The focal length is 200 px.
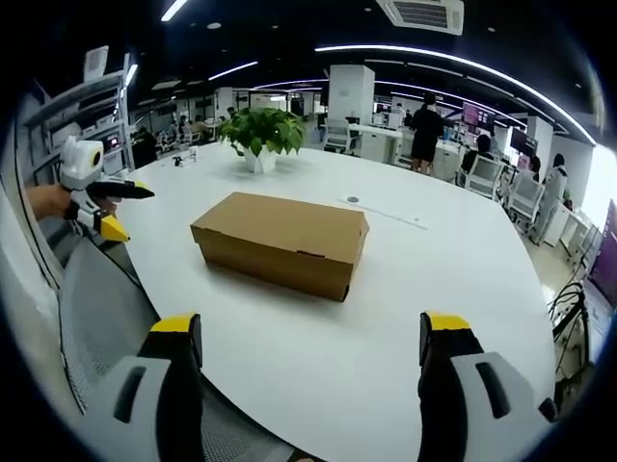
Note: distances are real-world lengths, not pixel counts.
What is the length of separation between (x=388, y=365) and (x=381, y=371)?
1.5 cm

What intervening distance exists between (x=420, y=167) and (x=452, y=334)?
117.87 inches

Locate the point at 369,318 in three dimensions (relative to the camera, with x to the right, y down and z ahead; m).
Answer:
(0.095, 0.143, 0.286)

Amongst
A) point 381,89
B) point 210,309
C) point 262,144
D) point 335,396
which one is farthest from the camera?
point 381,89

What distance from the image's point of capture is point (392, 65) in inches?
151.08

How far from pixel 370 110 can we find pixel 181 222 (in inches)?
234.75

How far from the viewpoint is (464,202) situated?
2.241 ft

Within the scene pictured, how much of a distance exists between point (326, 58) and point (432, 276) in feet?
19.43

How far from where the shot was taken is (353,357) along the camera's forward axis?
231mm

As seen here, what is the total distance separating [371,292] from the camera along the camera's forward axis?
0.33 metres

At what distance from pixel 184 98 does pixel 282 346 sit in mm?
7394

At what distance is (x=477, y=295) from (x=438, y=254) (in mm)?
145

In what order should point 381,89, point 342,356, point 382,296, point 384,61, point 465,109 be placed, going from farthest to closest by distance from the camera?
1. point 381,89
2. point 384,61
3. point 465,109
4. point 382,296
5. point 342,356

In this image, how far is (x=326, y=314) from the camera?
296mm

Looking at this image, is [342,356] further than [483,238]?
No

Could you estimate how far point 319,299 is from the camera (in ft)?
1.05

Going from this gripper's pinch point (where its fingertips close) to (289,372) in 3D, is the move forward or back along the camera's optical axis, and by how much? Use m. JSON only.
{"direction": "forward", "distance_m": 0.085}

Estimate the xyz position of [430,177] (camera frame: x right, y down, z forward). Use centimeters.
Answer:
(64.6, -26.6, 92.1)

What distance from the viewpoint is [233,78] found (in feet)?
16.81

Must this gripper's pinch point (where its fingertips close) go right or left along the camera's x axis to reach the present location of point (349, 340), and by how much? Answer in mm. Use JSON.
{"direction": "right", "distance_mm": 47}

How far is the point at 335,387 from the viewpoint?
195mm

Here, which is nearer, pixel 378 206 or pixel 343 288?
pixel 343 288

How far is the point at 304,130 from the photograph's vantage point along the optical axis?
861mm

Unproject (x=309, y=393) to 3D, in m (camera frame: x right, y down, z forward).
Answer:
(0.001, 0.205, 0.189)

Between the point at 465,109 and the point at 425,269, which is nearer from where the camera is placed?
the point at 425,269

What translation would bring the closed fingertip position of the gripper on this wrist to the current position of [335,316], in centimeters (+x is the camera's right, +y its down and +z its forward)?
(3.0, 8.3, 16.4)

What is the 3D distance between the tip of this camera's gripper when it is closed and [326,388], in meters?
0.16
